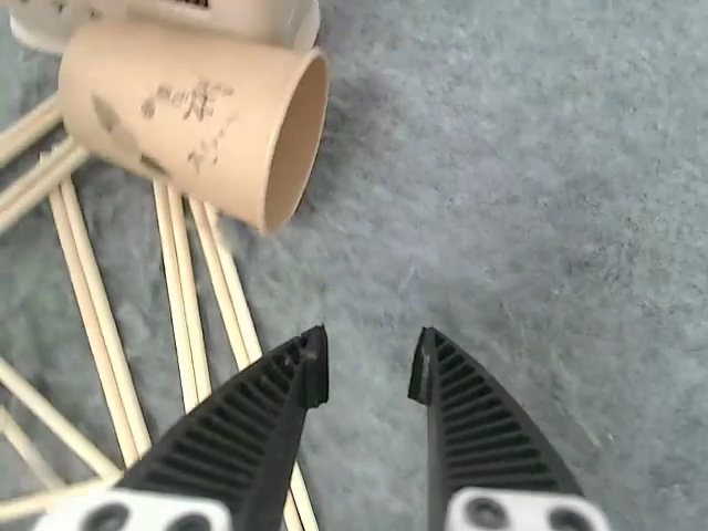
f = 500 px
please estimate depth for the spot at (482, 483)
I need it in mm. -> That's 83 mm.
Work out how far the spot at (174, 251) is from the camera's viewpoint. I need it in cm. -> About 22.2 cm.
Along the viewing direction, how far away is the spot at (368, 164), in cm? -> The spot at (368, 164) sits about 24.6 cm away.
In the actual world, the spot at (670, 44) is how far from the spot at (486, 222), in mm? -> Estimated: 158 mm.
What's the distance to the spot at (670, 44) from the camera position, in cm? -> 28.1 cm.
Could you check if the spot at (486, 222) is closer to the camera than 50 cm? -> yes
